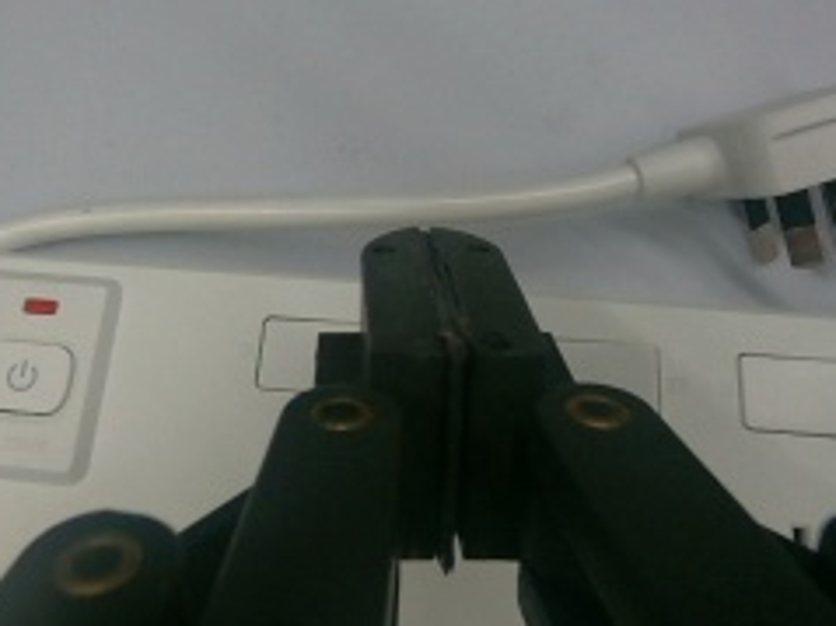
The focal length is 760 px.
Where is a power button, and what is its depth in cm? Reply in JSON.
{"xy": [22, 379], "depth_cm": 14.3}
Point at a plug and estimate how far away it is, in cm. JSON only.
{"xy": [785, 152], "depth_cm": 14.2}
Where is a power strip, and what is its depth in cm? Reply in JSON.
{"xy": [127, 372], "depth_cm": 14.4}
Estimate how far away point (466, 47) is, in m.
0.195
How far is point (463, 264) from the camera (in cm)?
9.5
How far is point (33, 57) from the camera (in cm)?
20.0
